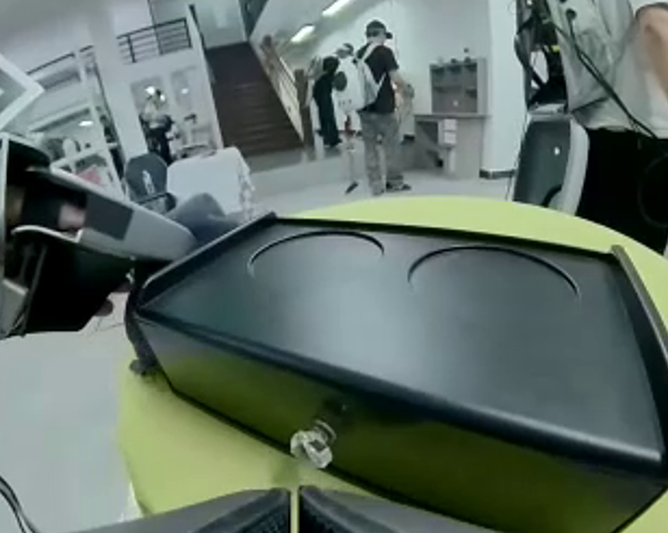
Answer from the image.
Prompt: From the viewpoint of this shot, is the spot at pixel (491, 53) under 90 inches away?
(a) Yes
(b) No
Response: (b) No

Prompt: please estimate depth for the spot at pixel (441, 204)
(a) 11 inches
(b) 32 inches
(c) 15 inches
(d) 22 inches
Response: (d) 22 inches

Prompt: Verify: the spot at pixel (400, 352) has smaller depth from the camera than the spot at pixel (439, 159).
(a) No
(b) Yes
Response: (b) Yes

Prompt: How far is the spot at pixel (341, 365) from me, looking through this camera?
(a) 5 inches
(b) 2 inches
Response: (a) 5 inches

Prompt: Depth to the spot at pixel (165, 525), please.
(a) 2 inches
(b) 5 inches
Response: (a) 2 inches

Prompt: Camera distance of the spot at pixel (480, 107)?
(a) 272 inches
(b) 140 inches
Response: (b) 140 inches

